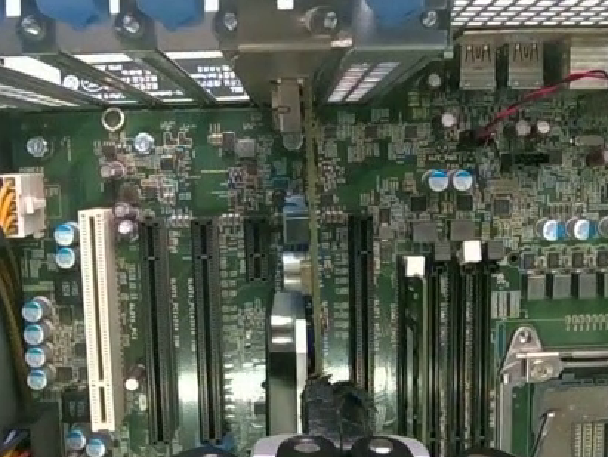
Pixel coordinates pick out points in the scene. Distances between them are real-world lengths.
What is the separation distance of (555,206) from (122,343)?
182 millimetres

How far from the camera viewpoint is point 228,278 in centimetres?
23.3

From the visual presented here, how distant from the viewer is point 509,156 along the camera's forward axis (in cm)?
22.9

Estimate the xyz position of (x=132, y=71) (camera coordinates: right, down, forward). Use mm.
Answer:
(-45, -42, 153)

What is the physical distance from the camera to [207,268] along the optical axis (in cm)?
23.0

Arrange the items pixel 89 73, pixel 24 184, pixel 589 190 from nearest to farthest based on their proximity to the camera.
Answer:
pixel 89 73
pixel 24 184
pixel 589 190

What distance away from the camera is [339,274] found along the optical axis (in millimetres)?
234

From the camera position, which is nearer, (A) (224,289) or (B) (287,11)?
(B) (287,11)

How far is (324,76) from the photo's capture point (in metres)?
0.16

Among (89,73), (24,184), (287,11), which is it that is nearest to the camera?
(287,11)

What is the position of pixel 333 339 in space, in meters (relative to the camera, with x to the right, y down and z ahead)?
(0.012, 0.045, 0.236)

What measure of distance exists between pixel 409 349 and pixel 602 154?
0.349 ft

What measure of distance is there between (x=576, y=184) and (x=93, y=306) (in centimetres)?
19.6

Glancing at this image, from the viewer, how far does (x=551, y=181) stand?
0.23m

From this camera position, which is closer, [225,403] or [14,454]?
[14,454]

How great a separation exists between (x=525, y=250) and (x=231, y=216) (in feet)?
0.39

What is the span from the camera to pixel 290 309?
0.17m

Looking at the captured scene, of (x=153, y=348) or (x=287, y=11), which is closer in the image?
(x=287, y=11)

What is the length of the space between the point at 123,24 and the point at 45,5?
1.5cm

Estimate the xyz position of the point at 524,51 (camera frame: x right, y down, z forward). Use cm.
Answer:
(8.0, -6.5, 21.1)

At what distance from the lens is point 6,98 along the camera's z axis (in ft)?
0.60

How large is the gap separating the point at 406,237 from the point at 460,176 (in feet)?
0.10

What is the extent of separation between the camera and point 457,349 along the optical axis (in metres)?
0.24
